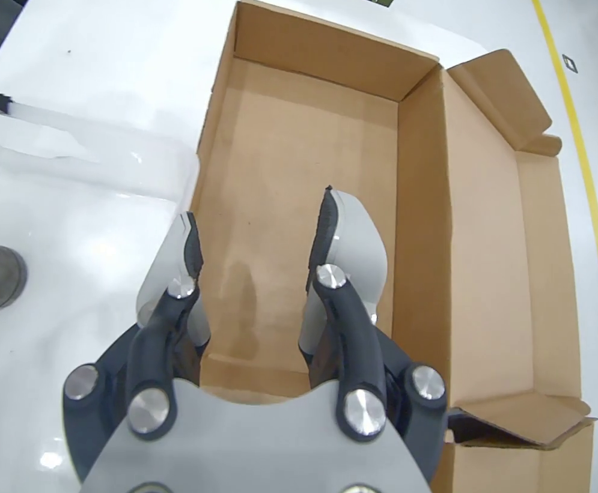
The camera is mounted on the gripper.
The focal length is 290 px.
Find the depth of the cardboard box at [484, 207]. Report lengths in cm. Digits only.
29.6
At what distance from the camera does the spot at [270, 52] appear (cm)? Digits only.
28.1
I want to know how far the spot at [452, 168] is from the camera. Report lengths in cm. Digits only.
26.5
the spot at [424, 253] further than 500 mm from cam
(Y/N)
N.
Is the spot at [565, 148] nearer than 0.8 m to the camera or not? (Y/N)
N.
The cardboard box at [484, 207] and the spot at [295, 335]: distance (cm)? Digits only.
22.6
